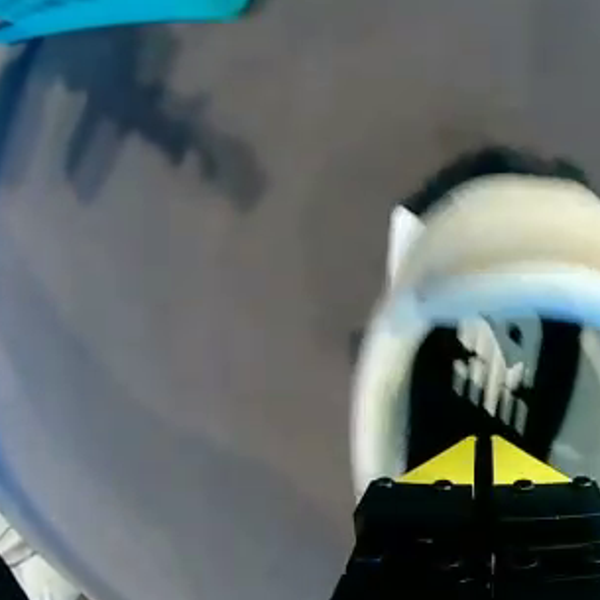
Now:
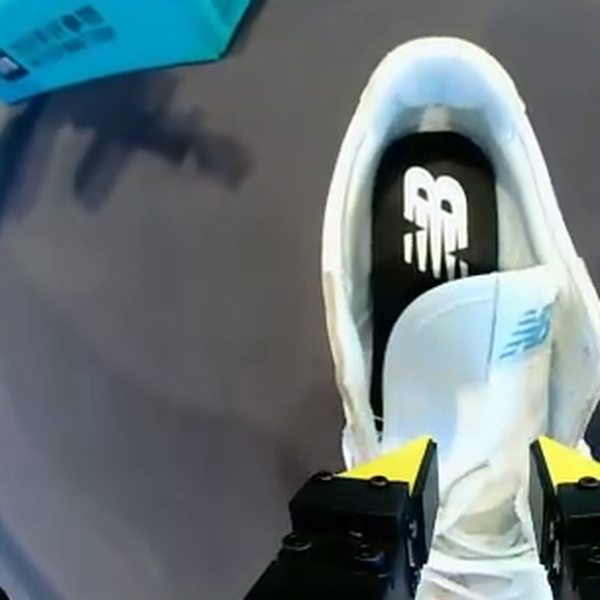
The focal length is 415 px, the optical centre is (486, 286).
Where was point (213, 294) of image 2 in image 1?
[224, 336]
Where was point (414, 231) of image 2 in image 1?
[468, 357]
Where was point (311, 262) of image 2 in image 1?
[339, 325]
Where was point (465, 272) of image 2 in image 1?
[522, 417]
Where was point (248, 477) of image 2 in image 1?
[263, 510]
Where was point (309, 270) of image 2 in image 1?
[336, 334]
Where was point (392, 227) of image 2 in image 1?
[441, 346]
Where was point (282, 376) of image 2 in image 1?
[301, 435]
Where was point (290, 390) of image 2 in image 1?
[309, 449]
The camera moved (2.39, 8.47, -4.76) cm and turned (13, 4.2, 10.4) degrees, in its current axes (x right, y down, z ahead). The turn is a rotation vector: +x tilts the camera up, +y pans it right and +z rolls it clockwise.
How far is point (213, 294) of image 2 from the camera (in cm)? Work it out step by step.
Match in image 1: (224, 336)
Lens distortion: too large to triangulate
Estimated depth ≈ 20.6 cm
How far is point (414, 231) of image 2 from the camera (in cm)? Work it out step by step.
Match in image 1: (468, 357)
Lens distortion: small
With the camera's turn undone = (468, 357) rotated by (-13, -4.2, -10.4) degrees = (458, 465)
Shift in y = 465 - 231 = 234 px
Pixels from centre = 465 - 286 = 179 px
Depth = (focal length * move down - pixels from centre * move ahead) / shift = (415 * 8.47 - 179 * (-4.76)) / 234 = (3515.05 - (-852.04)) / 234 = 4367.09 / 234 = 18.7 cm
